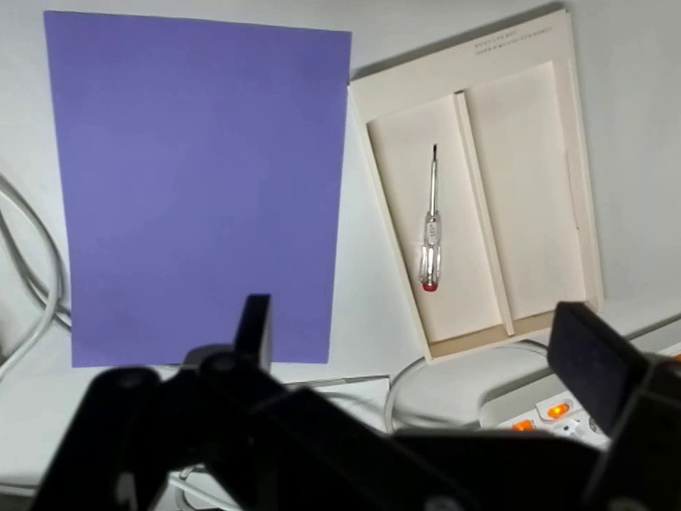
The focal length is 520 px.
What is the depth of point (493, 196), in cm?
49.3
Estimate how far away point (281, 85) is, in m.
0.46
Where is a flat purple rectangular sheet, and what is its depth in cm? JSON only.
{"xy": [201, 185], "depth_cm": 48.6}
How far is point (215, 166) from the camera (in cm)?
48.0
